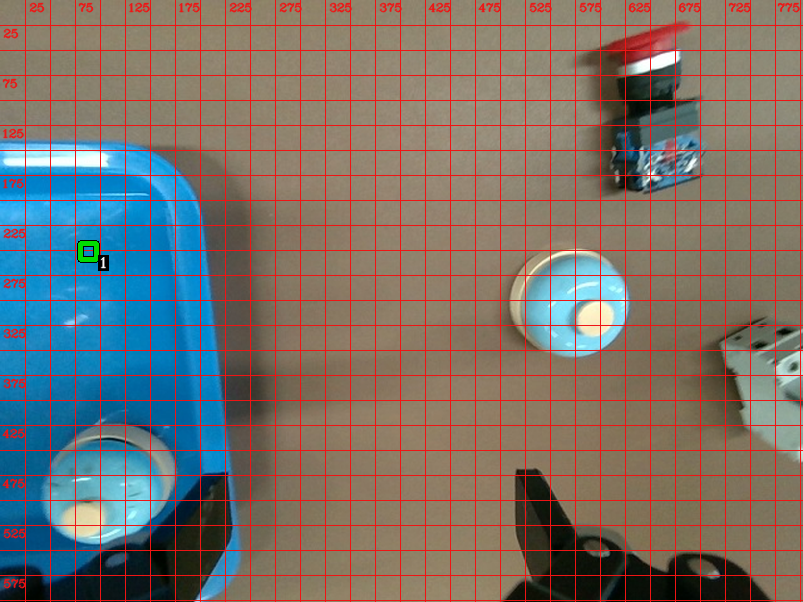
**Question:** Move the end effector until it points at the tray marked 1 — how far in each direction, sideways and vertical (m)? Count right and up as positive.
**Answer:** [-0.156, 0.076]

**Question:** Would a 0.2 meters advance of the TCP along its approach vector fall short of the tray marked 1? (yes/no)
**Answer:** No

